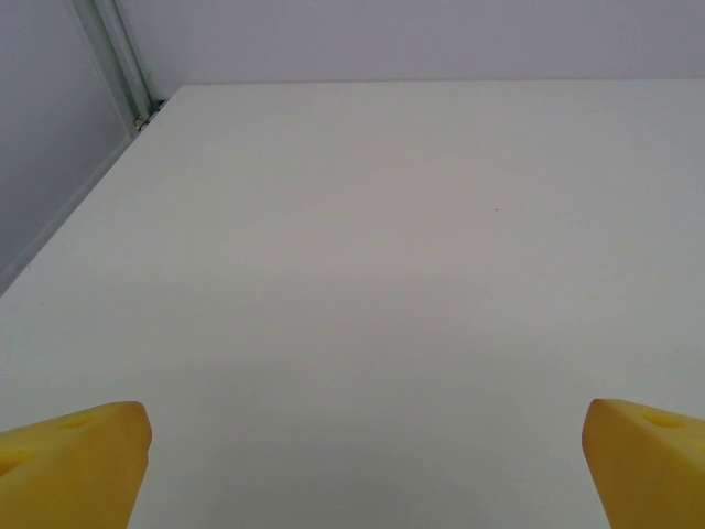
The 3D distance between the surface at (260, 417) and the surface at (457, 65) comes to 15.9 inches.
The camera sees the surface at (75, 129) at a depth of 15.9 inches.
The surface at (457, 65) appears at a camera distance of 17.6 inches.
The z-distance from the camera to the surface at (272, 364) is 8.5 inches.
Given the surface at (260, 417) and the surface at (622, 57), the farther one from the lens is the surface at (622, 57).
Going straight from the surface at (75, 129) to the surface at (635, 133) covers 20.1 inches.
